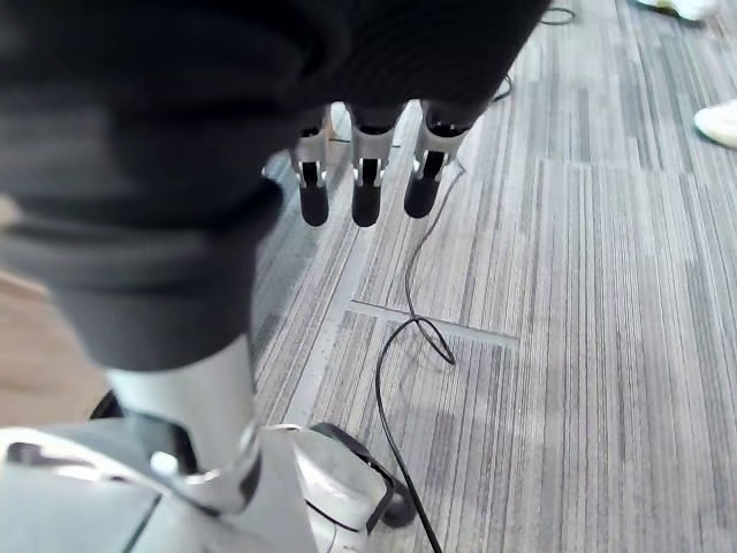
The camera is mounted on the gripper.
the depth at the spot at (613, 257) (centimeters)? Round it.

67 centimeters.

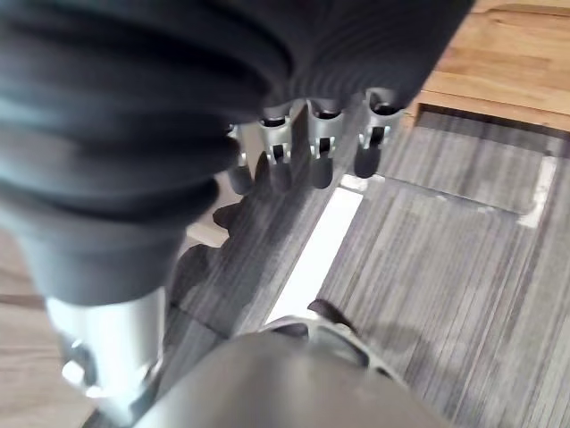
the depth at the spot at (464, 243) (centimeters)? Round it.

55 centimeters.

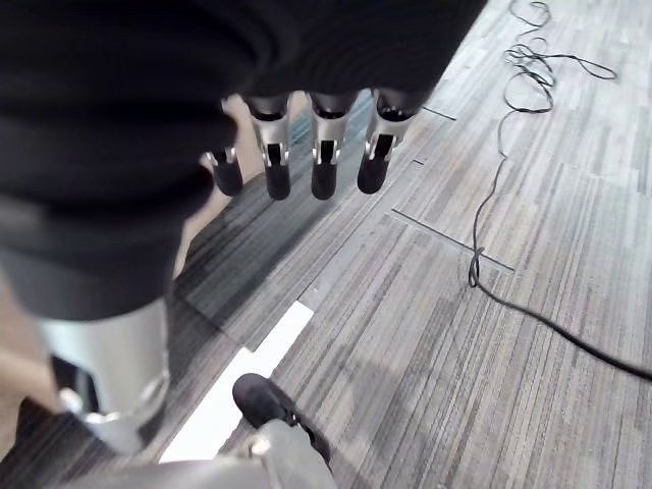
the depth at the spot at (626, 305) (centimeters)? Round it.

67 centimeters.

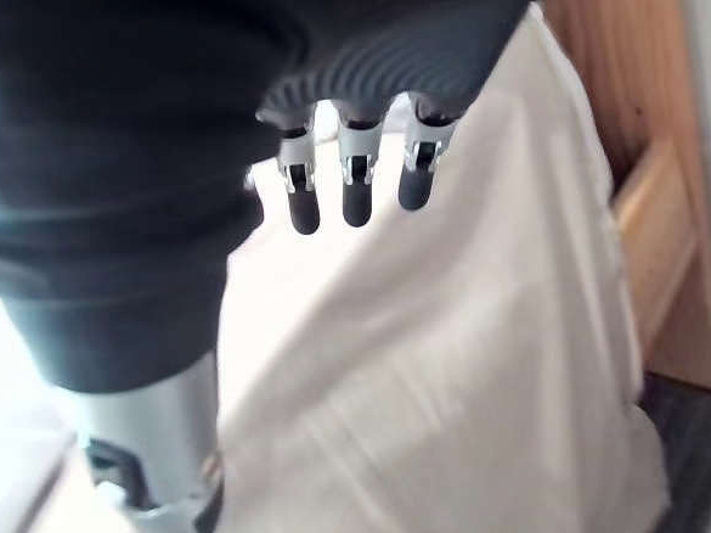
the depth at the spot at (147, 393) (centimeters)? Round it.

7 centimeters.

